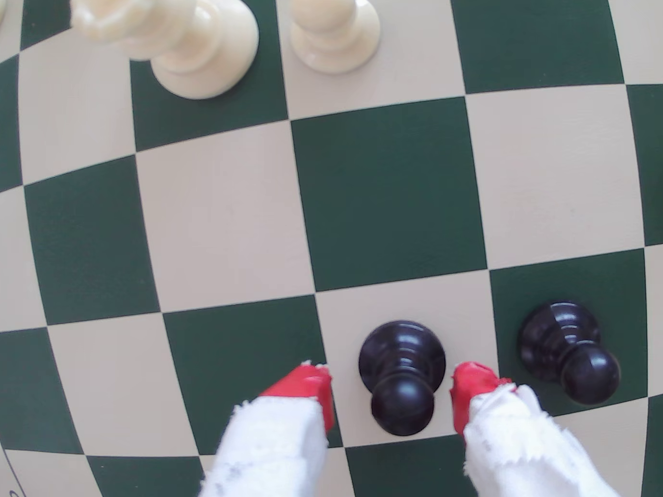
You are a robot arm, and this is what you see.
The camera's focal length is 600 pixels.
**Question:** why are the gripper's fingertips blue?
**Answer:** they're not blue, they're red

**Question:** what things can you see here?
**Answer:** a checkered board, black and white chess pieces, gripper fingers

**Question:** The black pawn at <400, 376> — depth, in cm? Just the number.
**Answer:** 10.3

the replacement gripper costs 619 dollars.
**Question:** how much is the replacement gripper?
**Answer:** the replacement gripper costs 619 dollars.

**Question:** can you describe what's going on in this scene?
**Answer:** a gripper with red tips and white wrapped fingers is reaching down over a green and white chessboard. its fingers are on either side of a black pawn, with another black pawn to the right. a couple of white pieces stand near the top of the view.

